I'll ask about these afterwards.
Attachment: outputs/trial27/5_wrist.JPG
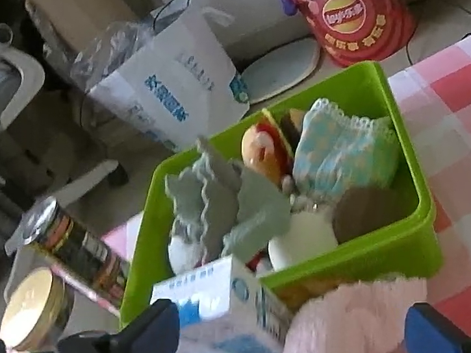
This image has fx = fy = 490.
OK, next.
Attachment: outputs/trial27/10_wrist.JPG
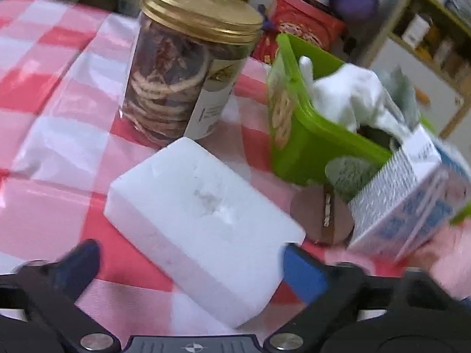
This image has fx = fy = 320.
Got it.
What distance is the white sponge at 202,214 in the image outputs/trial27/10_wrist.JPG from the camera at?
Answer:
Depth: 166 mm.
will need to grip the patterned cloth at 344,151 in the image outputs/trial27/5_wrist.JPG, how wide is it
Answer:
I'd estimate 79 mm.
